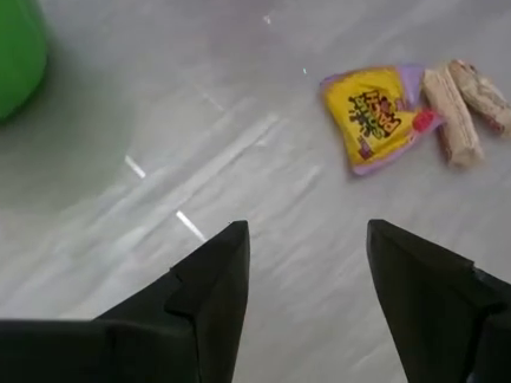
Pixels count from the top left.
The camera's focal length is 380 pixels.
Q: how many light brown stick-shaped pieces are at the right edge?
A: Two
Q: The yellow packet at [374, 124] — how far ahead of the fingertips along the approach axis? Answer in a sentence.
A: The forward offset of the yellow packet at [374, 124] from the gripper's fingertips along the approach axis is 171 millimeters.
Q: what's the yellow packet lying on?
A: It's lying on a shiny grey surface.
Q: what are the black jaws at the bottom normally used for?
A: They're used for gripping and picking up objects.
